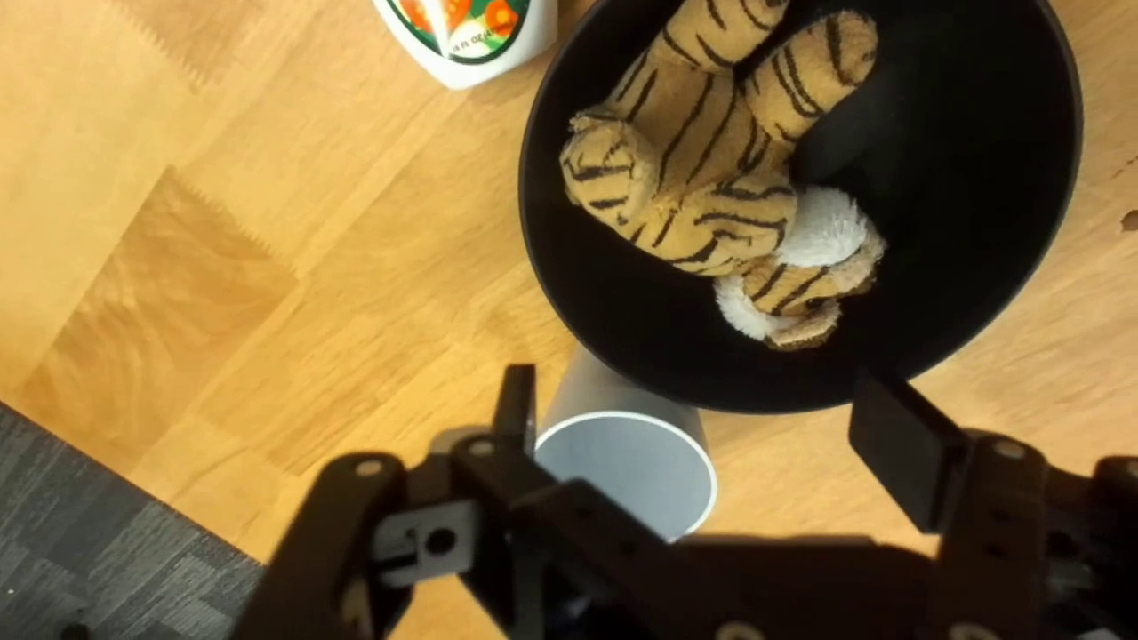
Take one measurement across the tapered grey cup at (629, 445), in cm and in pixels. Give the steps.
Actual size ≈ 7.6 cm
Edges: (551, 403), (716, 493)
Apparent size = √((716 - 551)² + (493 - 403)²) = 188 px
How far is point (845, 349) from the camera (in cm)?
26.1
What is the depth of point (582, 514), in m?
0.09
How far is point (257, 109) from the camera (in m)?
0.29
